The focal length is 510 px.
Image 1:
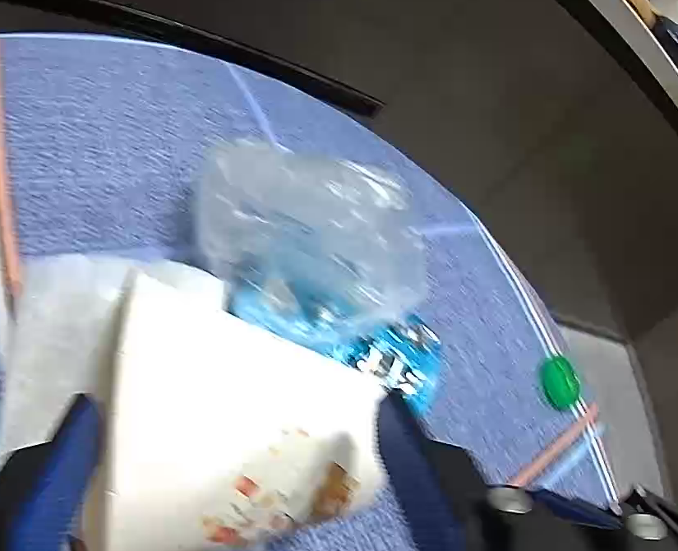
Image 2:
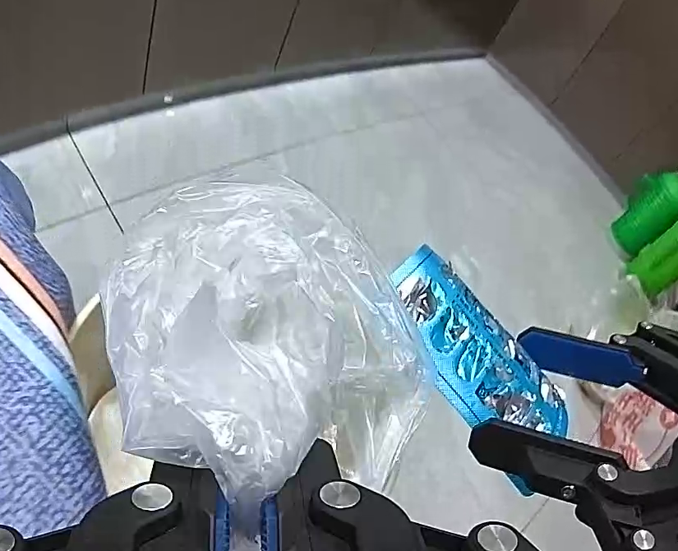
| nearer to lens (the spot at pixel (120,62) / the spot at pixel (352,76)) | The spot at pixel (120,62). |
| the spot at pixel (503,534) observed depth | 2.8 in. |
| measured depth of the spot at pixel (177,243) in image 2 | 4.2 in. |
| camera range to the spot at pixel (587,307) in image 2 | 47.0 in. |
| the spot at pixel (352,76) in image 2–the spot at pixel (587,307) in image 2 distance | 34.5 in. |
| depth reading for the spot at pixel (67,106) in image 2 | 31.8 in. |
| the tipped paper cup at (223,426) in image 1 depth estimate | 4.6 in. |
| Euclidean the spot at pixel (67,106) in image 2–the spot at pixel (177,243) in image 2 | 35.4 in. |
